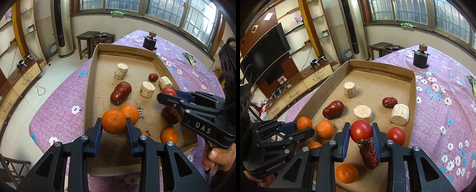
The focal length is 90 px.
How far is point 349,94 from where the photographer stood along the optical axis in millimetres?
204

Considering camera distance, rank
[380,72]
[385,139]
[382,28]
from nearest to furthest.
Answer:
[385,139] → [380,72] → [382,28]

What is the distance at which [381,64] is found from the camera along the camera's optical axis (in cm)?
23.5

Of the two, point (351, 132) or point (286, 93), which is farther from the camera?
point (286, 93)

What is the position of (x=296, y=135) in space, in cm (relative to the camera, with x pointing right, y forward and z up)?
(-9.7, 10.6, -5.2)

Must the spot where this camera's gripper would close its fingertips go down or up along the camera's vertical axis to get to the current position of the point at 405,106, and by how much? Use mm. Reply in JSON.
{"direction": "up", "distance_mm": 28}

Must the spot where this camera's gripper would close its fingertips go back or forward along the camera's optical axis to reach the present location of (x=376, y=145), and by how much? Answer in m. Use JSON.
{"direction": "back", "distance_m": 0.045}

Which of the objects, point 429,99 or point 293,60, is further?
point 293,60

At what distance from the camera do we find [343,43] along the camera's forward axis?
1.765 meters

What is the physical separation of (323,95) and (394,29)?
1.587 m

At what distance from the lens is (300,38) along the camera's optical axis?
1.151 metres

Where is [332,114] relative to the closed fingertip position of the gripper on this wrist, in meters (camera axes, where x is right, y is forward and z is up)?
(-0.056, 0.042, 0.011)

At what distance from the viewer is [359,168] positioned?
120mm

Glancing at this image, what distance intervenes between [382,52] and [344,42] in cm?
108.5

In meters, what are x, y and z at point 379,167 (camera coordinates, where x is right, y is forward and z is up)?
(0.031, 0.117, -0.107)

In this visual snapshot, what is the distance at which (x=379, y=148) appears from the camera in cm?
7.3

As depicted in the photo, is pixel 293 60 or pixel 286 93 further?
pixel 293 60

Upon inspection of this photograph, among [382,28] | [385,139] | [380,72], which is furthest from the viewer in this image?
[382,28]

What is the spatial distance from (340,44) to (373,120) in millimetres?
2118

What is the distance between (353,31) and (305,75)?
1.214m

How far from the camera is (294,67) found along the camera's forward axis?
4.696 ft

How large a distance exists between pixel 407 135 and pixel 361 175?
0.099m

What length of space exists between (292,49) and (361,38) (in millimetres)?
1426

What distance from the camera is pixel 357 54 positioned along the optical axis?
1748mm

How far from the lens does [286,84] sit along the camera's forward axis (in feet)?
4.351

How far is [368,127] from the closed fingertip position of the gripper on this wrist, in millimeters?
26

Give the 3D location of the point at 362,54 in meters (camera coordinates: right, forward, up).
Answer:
(0.054, 1.769, 1.007)
